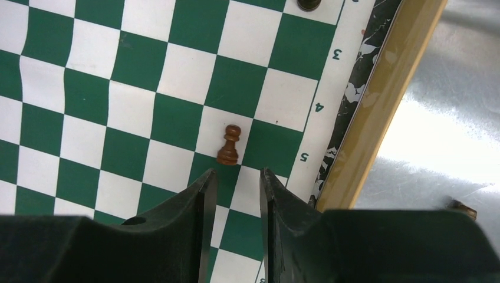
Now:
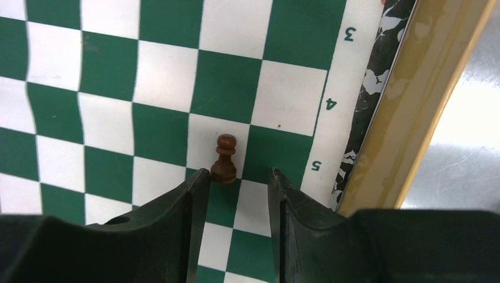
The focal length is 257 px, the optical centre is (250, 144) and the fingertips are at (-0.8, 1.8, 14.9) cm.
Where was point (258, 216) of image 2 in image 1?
[251, 194]
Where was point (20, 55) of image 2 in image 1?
[64, 45]
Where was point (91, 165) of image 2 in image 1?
[109, 144]
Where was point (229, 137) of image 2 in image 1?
[235, 127]
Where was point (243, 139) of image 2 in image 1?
[246, 130]
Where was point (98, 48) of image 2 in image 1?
[132, 45]
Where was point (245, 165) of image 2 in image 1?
[245, 153]
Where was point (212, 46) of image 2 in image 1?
[228, 53]
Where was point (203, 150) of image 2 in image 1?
[211, 138]
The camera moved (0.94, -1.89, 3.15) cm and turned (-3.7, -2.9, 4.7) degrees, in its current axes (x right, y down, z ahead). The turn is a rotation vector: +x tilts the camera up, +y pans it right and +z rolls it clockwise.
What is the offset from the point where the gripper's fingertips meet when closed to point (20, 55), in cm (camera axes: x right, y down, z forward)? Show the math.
In image 1: (64, 45)
Lens distortion: small
Without the rotation = (64, 45) rotated by (3.7, 2.9, -4.7) degrees = (71, 44)
Disparity in x = 71 - 20 = 51 px
Pixels from centre = 71 - 250 = -179 px
Depth = (focal length * move right - pixels from centre * move ahead) / disparity = (257 * 0.94 - (-179) * 3.15) / 51 = (241.58 - (-563.85)) / 51 = 805.43 / 51 = 15.8 cm
Right of the camera: about -14.4 cm
Down from the camera: about -5.6 cm
Offset = (right, down, depth) - fingertips = (-14.4, -5.6, 15.8) - (-0.8, 1.8, 14.9) = (-13.6, -7.4, 0.9) cm
Between the fingers? no
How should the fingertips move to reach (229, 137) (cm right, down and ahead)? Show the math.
In image 1: (235, 127)
Lens distortion: small
Without the rotation = (235, 127) rotated by (3.7, 2.9, -4.7) degrees = (246, 111)
Disparity in y = 111 - 137 = -26 px
Pixels from centre = 111 - 144 = -33 px
Depth = (focal length * move down - pixels from centre * move ahead) / disparity = (257 * (-1.89) - (-33) * 3.15) / (-26) = (-485.73 - (-103.95)) / (-26) = -381.78 / (-26) = 14.7 cm
Right of the camera = (x - centre x) * depth / focal length = (229 - 250) * 14.7 / 257 = -1.2 cm
Down from the camera = (y - centre y) * depth / focal length = (137 - 144) * 14.7 / 257 = -0.4 cm
Offset = (right, down, depth) - fingertips = (-1.2, -0.4, 14.7) - (-0.8, 1.8, 14.9) = (-0.4, -2.2, -0.2) cm
Between the fingers? maybe
